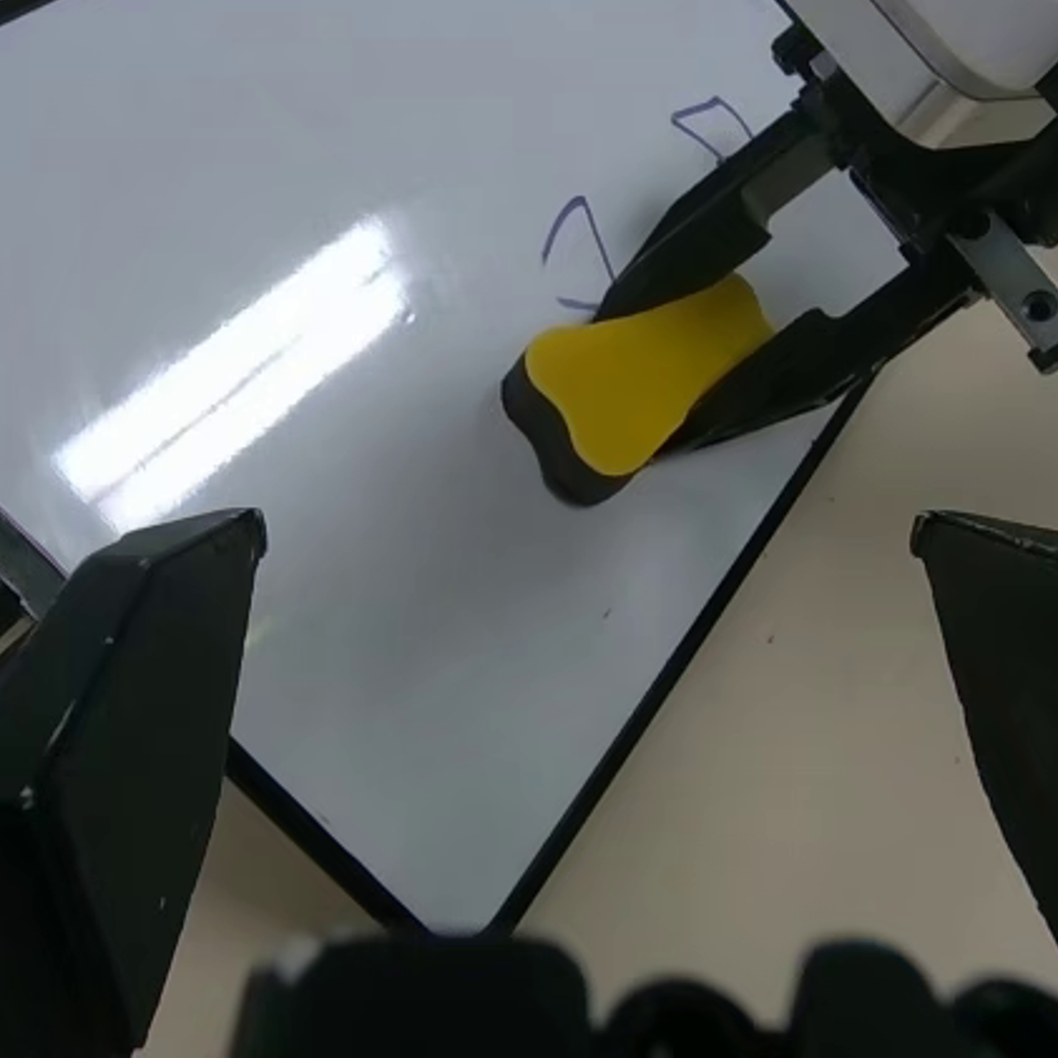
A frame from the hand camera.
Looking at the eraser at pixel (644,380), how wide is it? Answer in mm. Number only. 29
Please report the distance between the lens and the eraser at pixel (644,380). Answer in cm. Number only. 21.8
